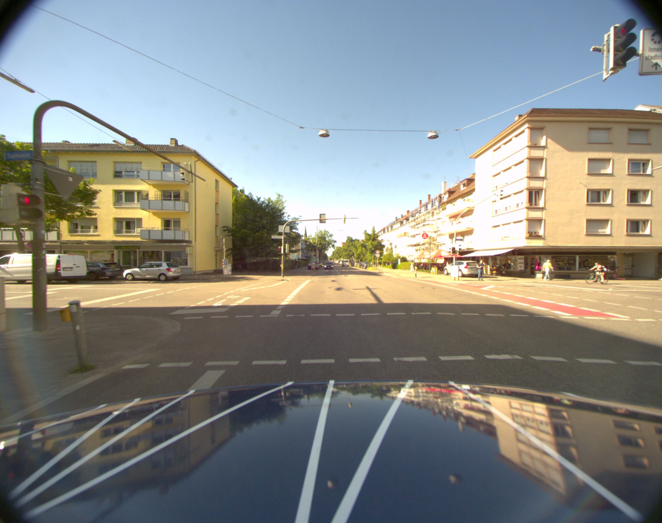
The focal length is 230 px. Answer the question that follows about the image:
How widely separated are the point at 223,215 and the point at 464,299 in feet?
93.9

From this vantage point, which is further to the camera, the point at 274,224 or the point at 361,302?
the point at 274,224

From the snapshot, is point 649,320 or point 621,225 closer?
point 649,320

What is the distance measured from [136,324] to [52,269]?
45.8 feet

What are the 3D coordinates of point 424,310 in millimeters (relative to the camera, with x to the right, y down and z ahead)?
(3019, 1527, 7651)

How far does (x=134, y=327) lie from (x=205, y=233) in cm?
2159

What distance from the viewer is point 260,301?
930 cm

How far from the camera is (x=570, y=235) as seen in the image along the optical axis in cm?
2121

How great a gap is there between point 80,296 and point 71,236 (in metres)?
19.0

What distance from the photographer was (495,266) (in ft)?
88.3

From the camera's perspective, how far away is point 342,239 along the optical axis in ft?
227

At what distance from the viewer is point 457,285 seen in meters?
16.4

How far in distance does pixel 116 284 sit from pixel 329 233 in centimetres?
5622

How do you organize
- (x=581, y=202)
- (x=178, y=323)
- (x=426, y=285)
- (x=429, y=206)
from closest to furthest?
(x=178, y=323) → (x=426, y=285) → (x=581, y=202) → (x=429, y=206)

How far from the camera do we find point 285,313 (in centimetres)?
734

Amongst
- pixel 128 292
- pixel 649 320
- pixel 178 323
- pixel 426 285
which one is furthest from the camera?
pixel 426 285

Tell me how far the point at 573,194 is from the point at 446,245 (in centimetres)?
1666

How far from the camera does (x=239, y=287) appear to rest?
47.7ft

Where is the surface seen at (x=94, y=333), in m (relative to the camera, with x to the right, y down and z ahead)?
(-5.61, 1.64, 5.49)

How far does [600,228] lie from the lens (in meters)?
21.4

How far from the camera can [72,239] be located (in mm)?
22829

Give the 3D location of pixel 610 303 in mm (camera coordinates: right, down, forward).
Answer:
(11676, 1645, 9743)

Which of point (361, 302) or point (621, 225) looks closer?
point (361, 302)
